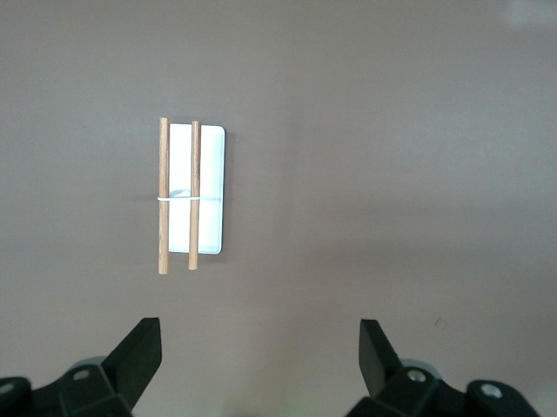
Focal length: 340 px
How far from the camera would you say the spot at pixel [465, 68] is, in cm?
62.2 centimeters.

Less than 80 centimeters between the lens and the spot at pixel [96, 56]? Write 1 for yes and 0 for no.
1

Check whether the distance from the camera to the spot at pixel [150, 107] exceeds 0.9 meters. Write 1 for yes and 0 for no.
0

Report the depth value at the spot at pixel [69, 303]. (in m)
0.668 meters.

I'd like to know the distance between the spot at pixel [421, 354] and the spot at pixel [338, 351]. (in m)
0.177 meters.

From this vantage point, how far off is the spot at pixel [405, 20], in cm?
60.8 centimeters.

